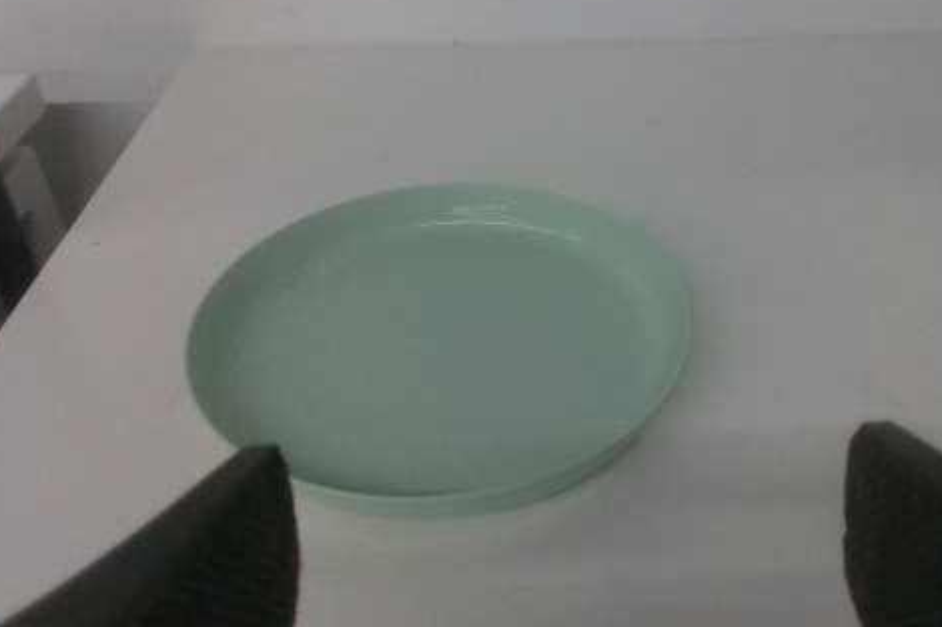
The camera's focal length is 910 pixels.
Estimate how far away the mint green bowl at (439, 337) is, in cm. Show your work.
Actual span ≈ 17.5 cm
Edge pixels: (187, 350), (684, 350)
Span in the image = 684 - 187 = 497 px
Depth = focal length × actual span / span in the image = 910 × 17.5 / 497 = 32.0 cm
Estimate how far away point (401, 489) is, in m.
0.284
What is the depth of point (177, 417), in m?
0.315
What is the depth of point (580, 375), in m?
0.326
